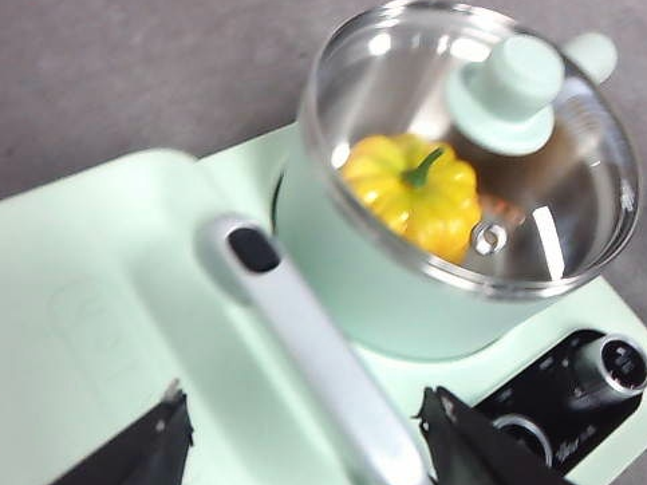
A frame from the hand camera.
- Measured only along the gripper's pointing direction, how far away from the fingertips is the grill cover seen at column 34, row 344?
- 0.111 meters
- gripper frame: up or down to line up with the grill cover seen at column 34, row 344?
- down
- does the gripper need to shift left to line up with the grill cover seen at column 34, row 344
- yep
